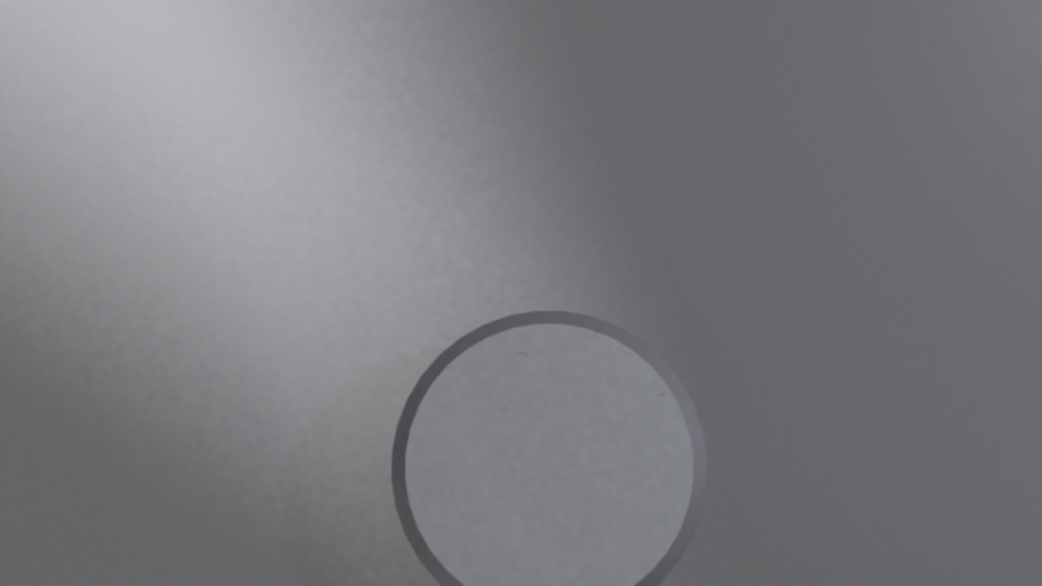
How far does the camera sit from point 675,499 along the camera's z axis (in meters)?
0.494

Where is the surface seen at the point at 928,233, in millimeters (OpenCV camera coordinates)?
(118, -17, 537)

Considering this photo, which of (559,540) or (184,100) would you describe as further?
(184,100)

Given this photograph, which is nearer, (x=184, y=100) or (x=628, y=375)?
(x=628, y=375)

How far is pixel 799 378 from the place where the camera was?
53.3cm

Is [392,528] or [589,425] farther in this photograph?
[392,528]

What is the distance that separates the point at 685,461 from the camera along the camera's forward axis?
0.495 metres

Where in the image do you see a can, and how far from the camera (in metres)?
(549,457), 0.496 metres

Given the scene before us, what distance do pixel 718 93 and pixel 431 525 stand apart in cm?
15.3

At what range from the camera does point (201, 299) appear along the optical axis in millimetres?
539

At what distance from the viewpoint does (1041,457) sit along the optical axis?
0.529 m

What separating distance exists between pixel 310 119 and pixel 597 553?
154 millimetres

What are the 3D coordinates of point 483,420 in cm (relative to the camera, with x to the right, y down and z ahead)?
(-1.0, 3.4, 49.8)

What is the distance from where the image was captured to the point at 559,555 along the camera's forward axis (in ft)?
1.617

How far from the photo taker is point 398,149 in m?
0.543

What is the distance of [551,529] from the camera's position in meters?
0.494

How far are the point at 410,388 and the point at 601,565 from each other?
81 millimetres

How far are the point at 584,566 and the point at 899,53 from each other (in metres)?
0.178
